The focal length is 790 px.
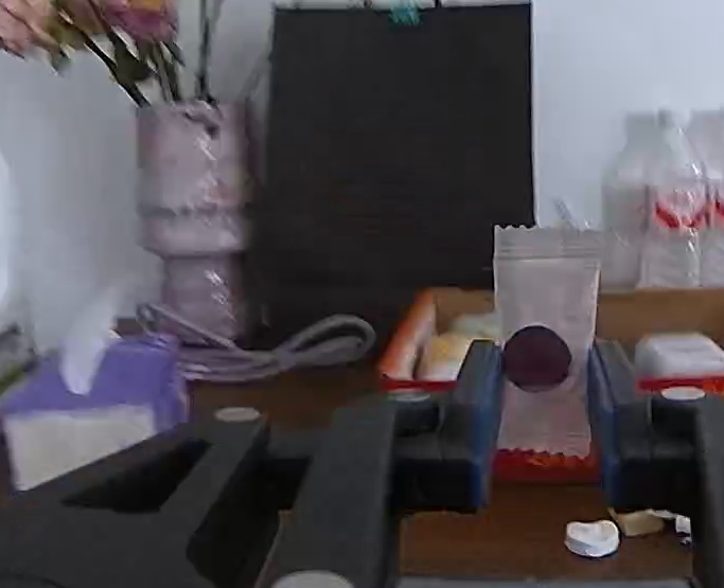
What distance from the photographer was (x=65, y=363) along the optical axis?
44.2 centimetres

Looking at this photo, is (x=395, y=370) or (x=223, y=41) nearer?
(x=395, y=370)

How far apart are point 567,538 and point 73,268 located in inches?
27.88

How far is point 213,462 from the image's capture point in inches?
3.61

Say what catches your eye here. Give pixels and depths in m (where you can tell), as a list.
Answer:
- purple tissue box (90, 401): 0.445 m
- small clear sachet (546, 305)
- small white scrap (594, 538): 0.380 m
- brown table (509, 549): 0.395 m

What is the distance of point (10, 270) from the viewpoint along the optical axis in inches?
22.08

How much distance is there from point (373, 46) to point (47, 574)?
668 millimetres

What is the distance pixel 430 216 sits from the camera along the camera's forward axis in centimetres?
69.8

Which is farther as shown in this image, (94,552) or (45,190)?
(45,190)

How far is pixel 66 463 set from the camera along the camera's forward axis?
1.464 feet

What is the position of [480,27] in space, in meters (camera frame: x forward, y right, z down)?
(0.658, 0.100, -0.233)

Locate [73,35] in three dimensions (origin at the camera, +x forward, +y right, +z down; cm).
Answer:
(68.2, -28.0, -22.6)

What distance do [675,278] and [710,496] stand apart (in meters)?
0.71

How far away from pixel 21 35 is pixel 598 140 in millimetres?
563

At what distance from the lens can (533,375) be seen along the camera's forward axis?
0.14 metres

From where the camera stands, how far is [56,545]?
7.1cm

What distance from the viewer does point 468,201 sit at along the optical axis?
0.69 metres

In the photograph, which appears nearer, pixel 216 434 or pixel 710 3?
pixel 216 434
